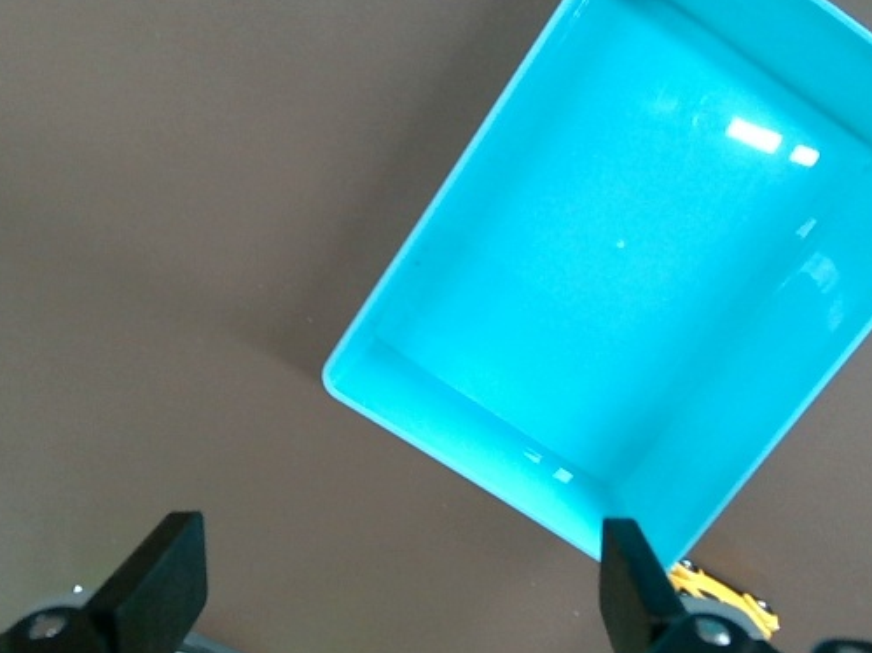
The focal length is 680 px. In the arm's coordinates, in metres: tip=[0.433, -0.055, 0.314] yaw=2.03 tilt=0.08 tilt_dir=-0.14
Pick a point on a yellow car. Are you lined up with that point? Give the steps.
Yellow car: at (691, 580)
Spot straight below the gripper: (453, 289)
Error right in the image ≈ 0.174 m
Error up in the image ≈ -0.217 m
Image right, in the arm's axes = (cos(yaw), sin(yaw)) = (cos(2.03), sin(2.03)) = (-0.443, 0.896)
Image up, in the arm's axes = (-sin(yaw), cos(yaw)) = (-0.896, -0.443)
Move = error right × image right + error up × image up = 0.174 × (-0.443, 0.896) + (-0.217) × (-0.896, -0.443) = (0.117, 0.252) m
New position = tip + move = (0.433, -0.055) + (0.117, 0.252) = (0.550, 0.197) m
Length of the move = √(0.117² + 0.252²) = 0.278 m
Lined up (within 0.02 m)? 0.278 ≥ 0.02, so no
